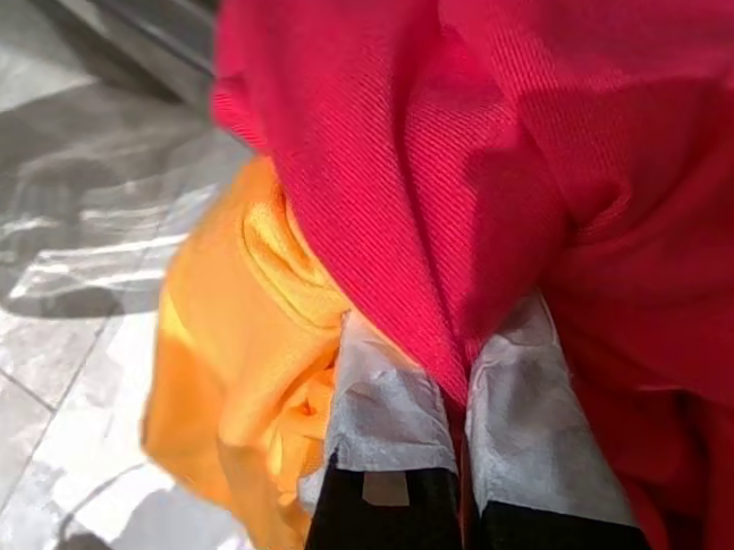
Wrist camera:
Q1. How far is it from the spot at (94,339) over to the spot at (129,172) in millimetres? Roughly is fine. Spell it out.
A1. Two hundred seven millimetres

Q2. Please report the distance between the lens and the spot at (120,242). Use millimetres. Roughly is fine. Spell it out.
A2. Eight hundred eighty-seven millimetres

Q3. Depth of the spot at (129,172) from the viewer in millimetres? Roughly is fine. Spell it out.
A3. Nine hundred four millimetres

